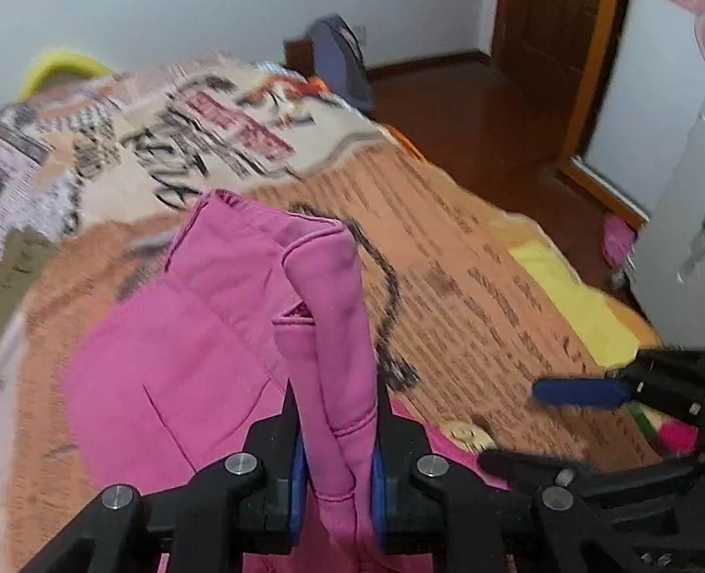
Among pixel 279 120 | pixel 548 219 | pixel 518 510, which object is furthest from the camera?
pixel 548 219

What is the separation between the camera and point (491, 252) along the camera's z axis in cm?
34.4

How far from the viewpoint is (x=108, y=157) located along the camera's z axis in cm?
49.4

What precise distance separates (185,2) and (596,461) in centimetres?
160.5

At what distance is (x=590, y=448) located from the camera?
0.679ft

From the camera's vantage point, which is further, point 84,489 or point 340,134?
point 340,134

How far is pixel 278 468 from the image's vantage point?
0.262ft

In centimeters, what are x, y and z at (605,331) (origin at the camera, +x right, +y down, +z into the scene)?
(21.3, 3.8, 29.3)

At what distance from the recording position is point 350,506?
9.0 centimetres

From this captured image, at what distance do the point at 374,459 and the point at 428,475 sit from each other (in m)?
0.01

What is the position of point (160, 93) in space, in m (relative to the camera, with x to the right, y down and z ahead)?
(-0.312, -0.316, 0.561)

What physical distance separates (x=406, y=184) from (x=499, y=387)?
23.7 centimetres

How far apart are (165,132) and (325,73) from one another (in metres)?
1.09

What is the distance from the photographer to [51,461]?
18.2cm

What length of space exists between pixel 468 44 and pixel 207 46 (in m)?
1.49

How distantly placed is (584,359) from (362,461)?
0.823 feet

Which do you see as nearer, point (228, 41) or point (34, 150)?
point (34, 150)

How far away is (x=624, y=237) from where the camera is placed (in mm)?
1062

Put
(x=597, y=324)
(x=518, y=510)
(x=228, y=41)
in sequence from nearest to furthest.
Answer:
(x=518, y=510)
(x=597, y=324)
(x=228, y=41)

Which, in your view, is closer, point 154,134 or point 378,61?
point 154,134

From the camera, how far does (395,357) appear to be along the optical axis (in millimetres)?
268

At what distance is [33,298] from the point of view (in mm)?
269

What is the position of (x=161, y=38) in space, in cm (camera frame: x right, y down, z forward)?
(-67.6, -88.9, 113.9)
